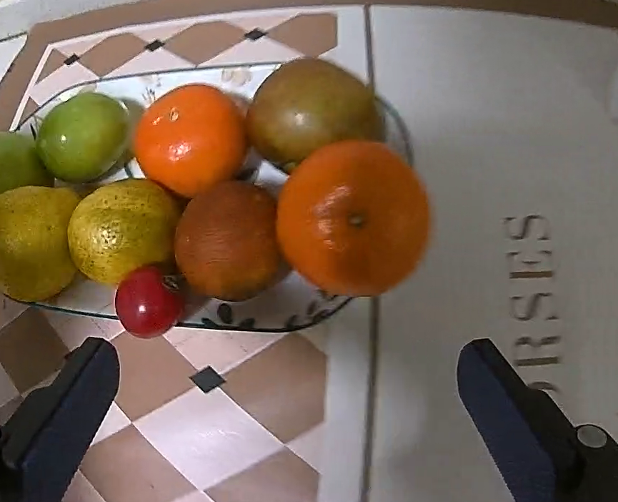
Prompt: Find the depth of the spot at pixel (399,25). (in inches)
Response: The camera is 11.3 inches from the spot at pixel (399,25).

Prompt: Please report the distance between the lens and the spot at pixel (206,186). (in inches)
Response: Depth: 8.4 inches.

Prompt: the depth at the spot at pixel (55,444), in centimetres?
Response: 7.5 centimetres or so.

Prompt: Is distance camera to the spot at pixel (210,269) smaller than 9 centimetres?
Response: no

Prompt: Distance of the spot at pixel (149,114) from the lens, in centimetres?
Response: It's roughly 21.1 centimetres from the lens.

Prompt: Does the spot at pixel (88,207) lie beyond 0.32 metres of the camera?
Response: no

